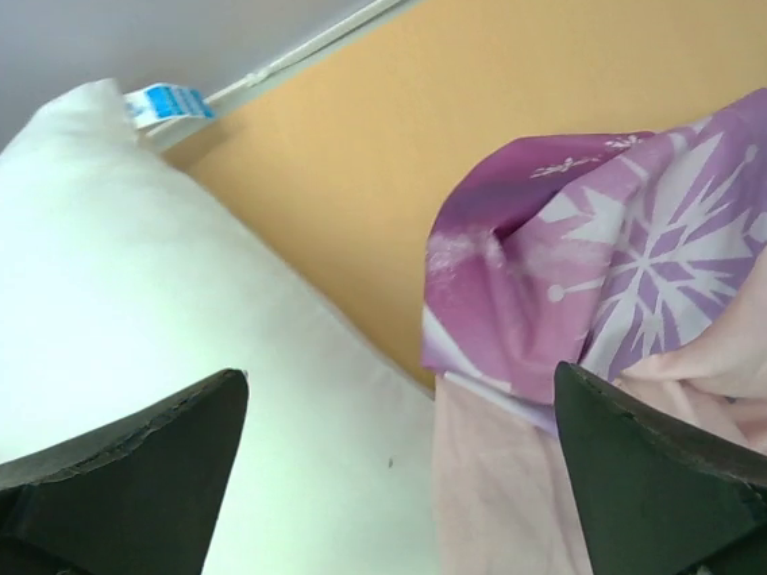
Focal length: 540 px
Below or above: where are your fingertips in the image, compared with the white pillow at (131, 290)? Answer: below
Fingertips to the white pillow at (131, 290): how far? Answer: 28.1 centimeters
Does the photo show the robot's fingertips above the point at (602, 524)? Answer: yes
